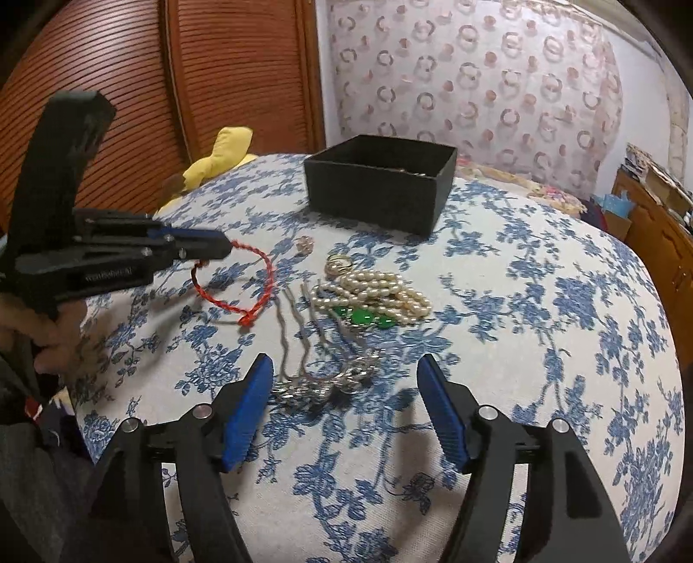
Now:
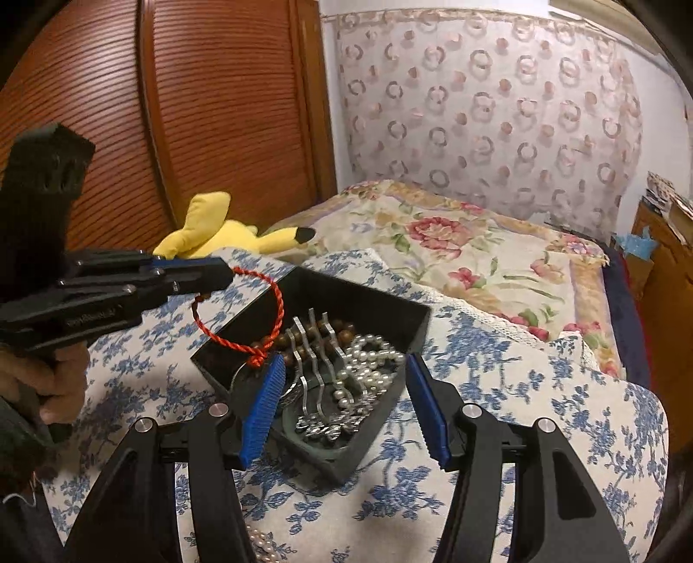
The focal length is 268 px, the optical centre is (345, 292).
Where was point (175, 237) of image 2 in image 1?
[204, 161]
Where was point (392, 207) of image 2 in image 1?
hidden
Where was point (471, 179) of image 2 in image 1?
[456, 140]
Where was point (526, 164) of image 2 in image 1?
[508, 128]
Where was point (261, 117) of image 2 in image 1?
[268, 75]
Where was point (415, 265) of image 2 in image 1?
hidden
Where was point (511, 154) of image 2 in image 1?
[494, 119]
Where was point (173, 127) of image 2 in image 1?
[192, 78]
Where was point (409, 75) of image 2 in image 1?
[400, 45]
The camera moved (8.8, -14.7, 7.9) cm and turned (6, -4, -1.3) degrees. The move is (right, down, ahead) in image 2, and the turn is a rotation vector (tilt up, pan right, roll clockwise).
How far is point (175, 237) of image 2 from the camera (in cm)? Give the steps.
In image 1: (204, 161)
Lens distortion: too large to triangulate
Estimated depth: about 53.0 cm
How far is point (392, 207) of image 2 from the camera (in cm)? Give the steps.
In image 1: hidden, so can't triangulate
Estimated depth: about 114.8 cm
